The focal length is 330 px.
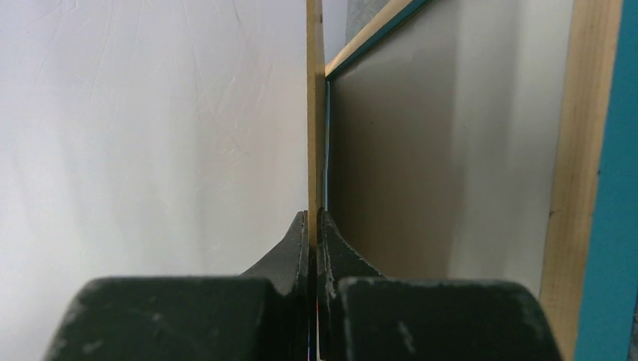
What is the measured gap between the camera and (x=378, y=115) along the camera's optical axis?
1.013ft

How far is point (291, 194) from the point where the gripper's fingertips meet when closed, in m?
0.40

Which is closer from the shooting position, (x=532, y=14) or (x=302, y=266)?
(x=302, y=266)

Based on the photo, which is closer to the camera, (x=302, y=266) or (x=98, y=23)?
(x=302, y=266)

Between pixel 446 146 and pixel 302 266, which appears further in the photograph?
pixel 446 146

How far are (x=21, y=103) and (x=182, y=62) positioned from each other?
0.23m

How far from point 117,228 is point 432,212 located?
502mm

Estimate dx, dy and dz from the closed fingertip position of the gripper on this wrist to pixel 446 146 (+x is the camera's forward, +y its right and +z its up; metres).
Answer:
(0.049, 0.081, 0.038)

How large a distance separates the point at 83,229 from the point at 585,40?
62.2 cm

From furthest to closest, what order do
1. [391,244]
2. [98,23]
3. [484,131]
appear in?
[98,23] > [391,244] > [484,131]

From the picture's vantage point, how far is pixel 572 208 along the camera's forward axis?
11.6cm

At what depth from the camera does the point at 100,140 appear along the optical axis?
1.571 ft

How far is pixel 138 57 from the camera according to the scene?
0.46 m

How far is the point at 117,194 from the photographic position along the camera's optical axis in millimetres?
504

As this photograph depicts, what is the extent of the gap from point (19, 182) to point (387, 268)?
54.1 centimetres

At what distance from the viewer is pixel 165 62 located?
466mm

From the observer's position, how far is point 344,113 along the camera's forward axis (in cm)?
41.8

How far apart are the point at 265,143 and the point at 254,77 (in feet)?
0.33

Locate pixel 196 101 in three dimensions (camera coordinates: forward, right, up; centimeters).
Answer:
(48.7, -18.1, 12.0)

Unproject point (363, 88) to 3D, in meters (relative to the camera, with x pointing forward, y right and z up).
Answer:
(0.350, 0.049, 0.100)

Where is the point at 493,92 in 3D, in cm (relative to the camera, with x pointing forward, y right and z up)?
(15.7, 8.6, 4.3)

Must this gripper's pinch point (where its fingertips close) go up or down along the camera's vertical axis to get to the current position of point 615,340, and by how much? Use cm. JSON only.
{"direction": "down", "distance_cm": 3.4}

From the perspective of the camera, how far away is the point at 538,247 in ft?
0.44

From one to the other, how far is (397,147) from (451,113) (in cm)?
7.7

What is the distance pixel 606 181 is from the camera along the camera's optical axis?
0.10 metres

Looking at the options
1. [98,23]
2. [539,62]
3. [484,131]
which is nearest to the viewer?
[539,62]

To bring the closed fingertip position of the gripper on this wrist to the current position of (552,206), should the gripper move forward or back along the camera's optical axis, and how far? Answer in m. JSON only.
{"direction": "back", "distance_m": 0.025}
